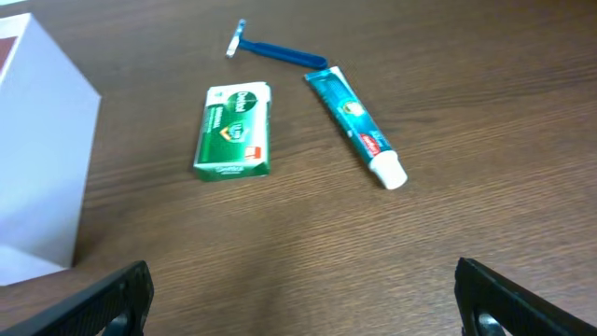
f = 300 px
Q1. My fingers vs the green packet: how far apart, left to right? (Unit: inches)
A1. left by 2.0 inches

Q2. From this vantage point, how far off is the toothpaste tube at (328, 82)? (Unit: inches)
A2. 11.4 inches

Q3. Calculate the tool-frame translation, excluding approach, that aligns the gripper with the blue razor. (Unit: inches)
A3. right by 0.4 inches, then up by 1.6 inches

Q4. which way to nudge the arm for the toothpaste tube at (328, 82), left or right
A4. right

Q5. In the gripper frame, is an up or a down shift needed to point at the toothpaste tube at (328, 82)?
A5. up

